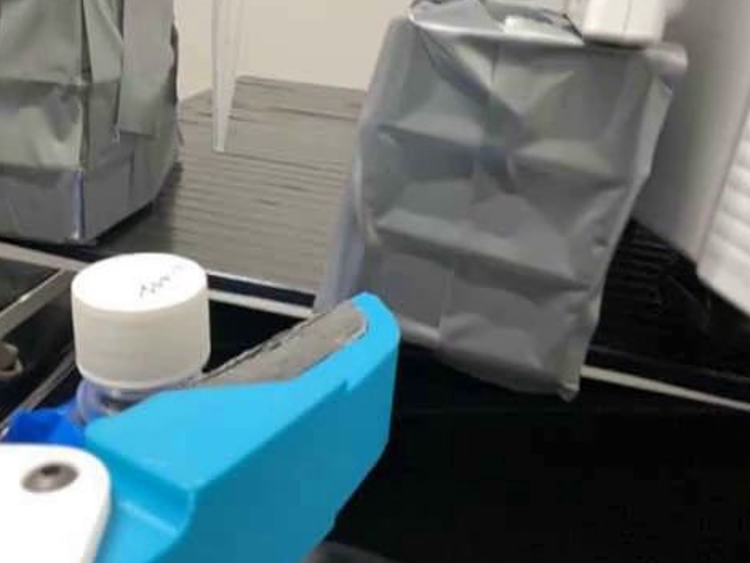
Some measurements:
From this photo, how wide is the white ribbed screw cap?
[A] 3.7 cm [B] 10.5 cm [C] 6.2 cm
A
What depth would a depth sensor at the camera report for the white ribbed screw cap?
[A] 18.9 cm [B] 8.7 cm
A
